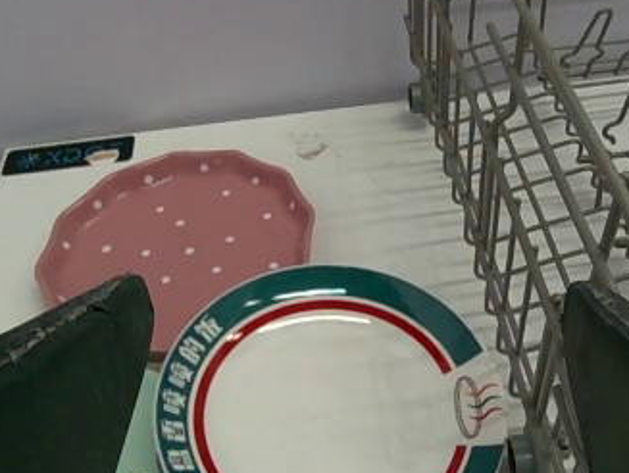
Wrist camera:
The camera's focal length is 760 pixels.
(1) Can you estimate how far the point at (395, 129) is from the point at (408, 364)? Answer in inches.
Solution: 9.5
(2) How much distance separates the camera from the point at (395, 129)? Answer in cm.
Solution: 64.1
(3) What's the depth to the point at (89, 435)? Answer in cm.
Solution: 12.7
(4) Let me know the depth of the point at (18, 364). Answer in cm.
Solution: 10.4
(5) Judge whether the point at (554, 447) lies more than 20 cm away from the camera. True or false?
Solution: true
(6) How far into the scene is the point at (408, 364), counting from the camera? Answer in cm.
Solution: 47.1
